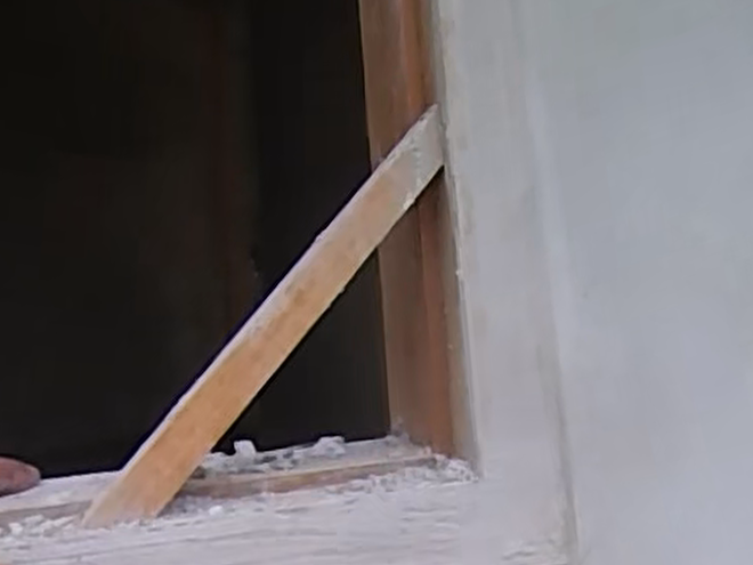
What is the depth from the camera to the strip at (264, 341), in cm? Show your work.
Edges: (441, 124), (102, 527)
Real size across the view ≈ 25.4 cm
Size in pixels = sqrt((441 - 102)^2 + (527 - 124)^2) = 527 px
Focal length ≈ 910 px
Depth = focal length * real size / size in pixels = 910 * 25.4 / 527 = 43.9 cm
